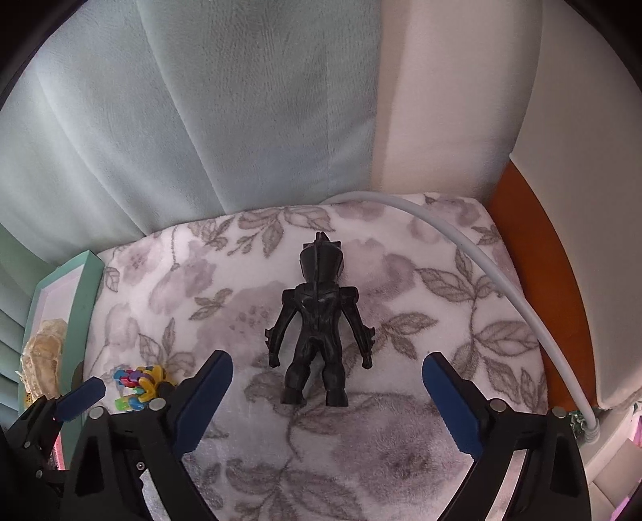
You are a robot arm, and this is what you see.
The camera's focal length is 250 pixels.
camera to the cube toy at (138,385) distance pls
Report lengths in cm. 11.1
Is the surface at (146,189) in front of the surface at (251,102), as seen from the camera? no
Could you work out the distance between the cube toy at (138,385) and the surface at (209,341)? Report lengths in cm. 6.0
Can you tell if the surface at (209,341) is more than 6.5 cm away from the camera? yes
How far is the surface at (191,140) from where the picture was taken? Report lengths in cm. 12.9
The surface at (246,334) is further than the surface at (504,443) by how much? Report lengths in cm. 10.7
What distance is the surface at (226,313) from the camera at? Report lengths in cm. 16.0
